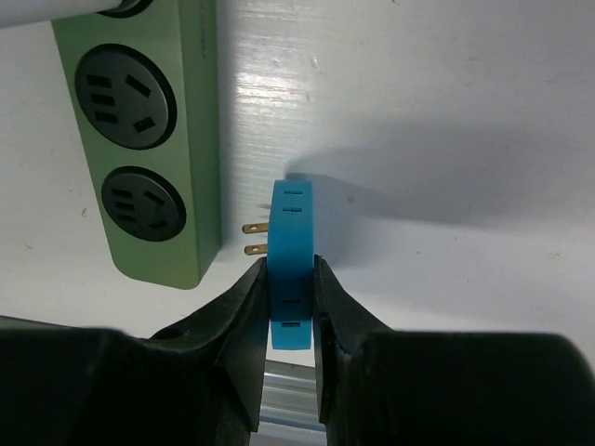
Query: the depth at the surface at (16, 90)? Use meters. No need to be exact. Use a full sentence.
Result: The z-distance from the camera to the surface at (16, 90) is 0.16 metres.
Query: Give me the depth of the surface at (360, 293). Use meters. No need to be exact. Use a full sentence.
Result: In this image, the depth of the surface at (360, 293) is roughly 0.20 metres.
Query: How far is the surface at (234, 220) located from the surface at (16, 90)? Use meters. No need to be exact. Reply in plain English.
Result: Straight-line distance, the surface at (234, 220) to the surface at (16, 90): 0.11 metres.
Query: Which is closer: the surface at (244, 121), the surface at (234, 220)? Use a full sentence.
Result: Depth-wise, of the surface at (244, 121) and the surface at (234, 220), the nearer is the surface at (244, 121).
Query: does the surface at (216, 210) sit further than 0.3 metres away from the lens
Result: no
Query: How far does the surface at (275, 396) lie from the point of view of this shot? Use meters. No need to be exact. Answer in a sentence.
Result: The distance between the camera and the surface at (275, 396) comes out to 0.09 metres.
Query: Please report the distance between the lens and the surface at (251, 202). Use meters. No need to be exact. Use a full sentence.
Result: Judging by eye, the surface at (251, 202) is 0.18 metres from the camera.
